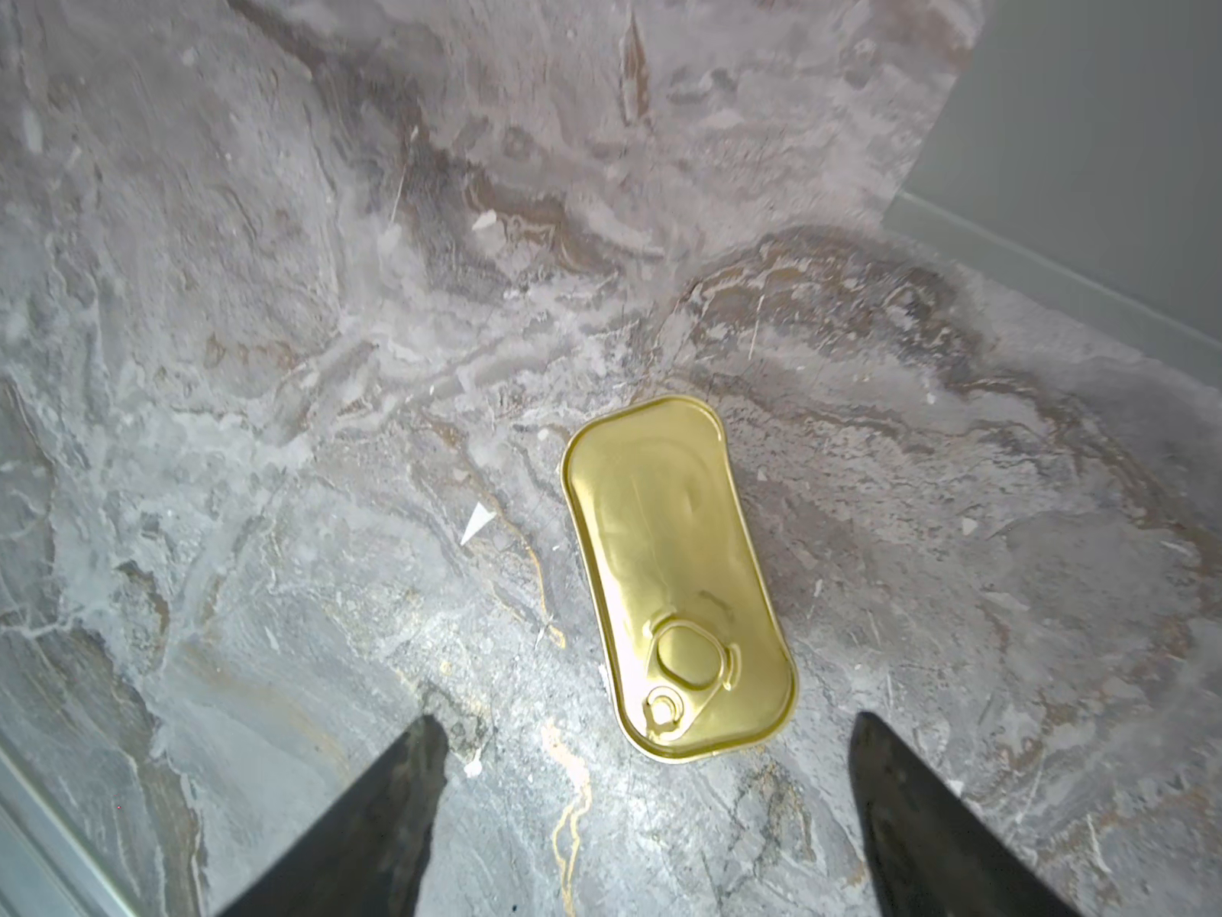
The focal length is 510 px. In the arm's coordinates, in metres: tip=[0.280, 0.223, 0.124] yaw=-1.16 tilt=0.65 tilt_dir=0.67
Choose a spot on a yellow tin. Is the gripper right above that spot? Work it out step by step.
Yellow tin: at (703, 670)
Going straight down, the gripper lands at: (679, 659)
Offset right in the image ≈ 0.007 m
Offset up in the image ≈ -0.003 m
Image right, in the arm's axes = (cos(yaw), sin(yaw)) = (cos(-1.16), sin(-1.16)) = (0.399, -0.917)
Image up, in the arm's axes = (-sin(yaw), cos(yaw)) = (0.917, 0.399)
Move = offset right × image right + offset up × image up = 0.007 × (0.399, -0.917) + (-0.003) × (0.917, 0.399) = (0.000, -0.008) m
Target = tip + move = (0.280, 0.223) + (0.000, -0.008) = (0.280, 0.215) m
Distance to move = √(0.000² + (-0.008)²) = 0.008 m
Lined up (within 0.02 m)? 0.008 < 0.02, so yes
